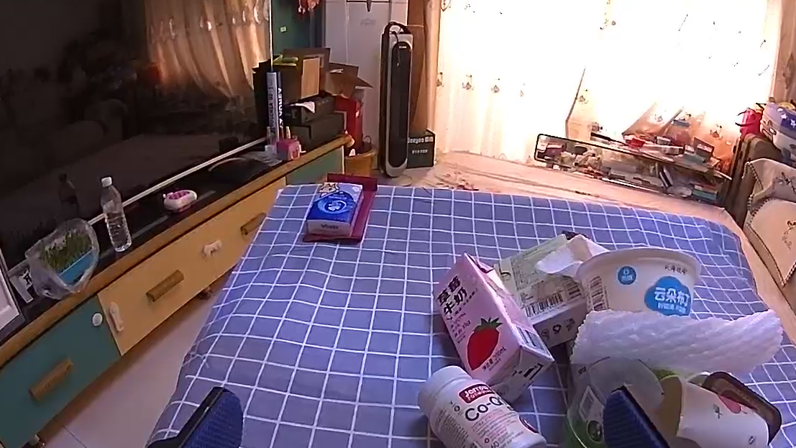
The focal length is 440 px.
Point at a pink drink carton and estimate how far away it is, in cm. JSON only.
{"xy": [501, 351], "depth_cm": 29.4}
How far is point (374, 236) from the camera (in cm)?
51.2
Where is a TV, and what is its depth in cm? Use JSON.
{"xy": [122, 75], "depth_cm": 115.1}
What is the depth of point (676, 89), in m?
2.29
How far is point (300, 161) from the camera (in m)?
1.83
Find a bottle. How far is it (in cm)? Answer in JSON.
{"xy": [474, 422], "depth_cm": 25.2}
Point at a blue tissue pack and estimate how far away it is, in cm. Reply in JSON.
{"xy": [334, 208], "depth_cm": 51.6}
